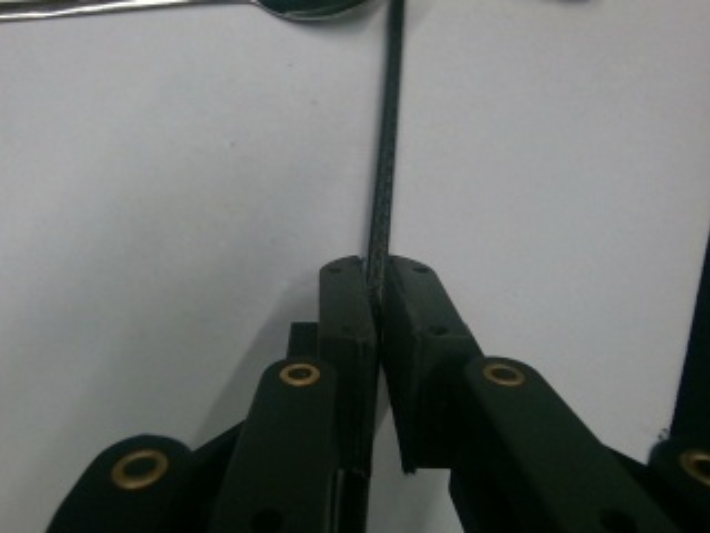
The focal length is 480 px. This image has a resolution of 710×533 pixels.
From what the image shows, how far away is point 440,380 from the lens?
7.7 centimetres

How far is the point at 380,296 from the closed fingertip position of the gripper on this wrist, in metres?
0.02

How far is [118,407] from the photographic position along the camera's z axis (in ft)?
0.32

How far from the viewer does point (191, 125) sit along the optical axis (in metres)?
0.13

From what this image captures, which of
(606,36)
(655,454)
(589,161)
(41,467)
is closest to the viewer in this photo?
(655,454)

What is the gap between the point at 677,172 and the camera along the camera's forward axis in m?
0.14

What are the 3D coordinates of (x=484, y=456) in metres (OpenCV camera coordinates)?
(0.017, 0.025, 0.063)

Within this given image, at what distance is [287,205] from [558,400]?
8.0cm

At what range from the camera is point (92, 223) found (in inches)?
4.49

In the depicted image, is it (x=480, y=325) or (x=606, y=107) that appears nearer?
(x=480, y=325)

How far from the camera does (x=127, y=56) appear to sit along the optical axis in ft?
0.45

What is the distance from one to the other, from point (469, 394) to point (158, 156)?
0.326 ft

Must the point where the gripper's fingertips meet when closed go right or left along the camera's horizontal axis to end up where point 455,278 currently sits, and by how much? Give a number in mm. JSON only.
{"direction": "right", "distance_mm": 21}

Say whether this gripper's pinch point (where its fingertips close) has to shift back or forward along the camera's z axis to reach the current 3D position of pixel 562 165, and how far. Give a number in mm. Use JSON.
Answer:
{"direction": "forward", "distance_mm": 25}

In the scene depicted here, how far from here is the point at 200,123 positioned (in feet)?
0.42

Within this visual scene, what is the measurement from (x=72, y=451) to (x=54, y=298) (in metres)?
0.03

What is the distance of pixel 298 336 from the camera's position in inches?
3.54

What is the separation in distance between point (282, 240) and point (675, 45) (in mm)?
149

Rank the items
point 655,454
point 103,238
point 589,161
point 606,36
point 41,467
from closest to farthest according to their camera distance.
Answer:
point 655,454, point 41,467, point 103,238, point 589,161, point 606,36

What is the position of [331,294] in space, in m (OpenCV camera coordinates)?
(-0.004, 0.005, 0.089)

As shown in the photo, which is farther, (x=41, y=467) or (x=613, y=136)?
(x=613, y=136)

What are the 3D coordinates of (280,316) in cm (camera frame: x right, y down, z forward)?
(-1.7, 1.1, 11.0)

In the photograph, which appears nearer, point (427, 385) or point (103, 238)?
point (427, 385)

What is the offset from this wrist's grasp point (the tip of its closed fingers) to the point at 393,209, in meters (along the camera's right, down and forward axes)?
(0.007, -0.022, 0.012)

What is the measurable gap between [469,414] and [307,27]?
128 millimetres

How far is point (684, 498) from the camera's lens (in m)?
0.06

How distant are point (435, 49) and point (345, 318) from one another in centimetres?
10.6
